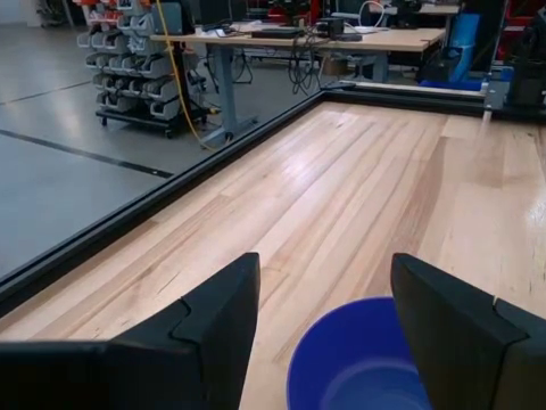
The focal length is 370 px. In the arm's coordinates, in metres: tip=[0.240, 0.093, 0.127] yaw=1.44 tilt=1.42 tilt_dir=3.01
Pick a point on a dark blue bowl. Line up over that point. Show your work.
Dark blue bowl: at (353, 370)
Spot straight below the gripper: below the picture
Error right in the picture ≈ 0.024 m
Error up in the picture ≈ 0.069 m
Picture right, in the arm's axes = (cos(yaw), sin(yaw)) = (cos(1.44), sin(1.44)) = (0.130, 0.991)
Picture up, in the arm's axes = (-sin(yaw), cos(yaw)) = (-0.991, 0.130)
Move = error right × picture right + error up × picture up = 0.024 × (0.130, 0.991) + 0.069 × (-0.991, 0.130) = (-0.065, 0.033) m
Goal = tip + move = (0.240, 0.093) + (-0.065, 0.033) = (0.175, 0.126) m
Length of the move = √((-0.065)² + 0.033²) = 0.073 m
Lined up before moving (within 0.02 m)? 0.073 ≥ 0.02, so no
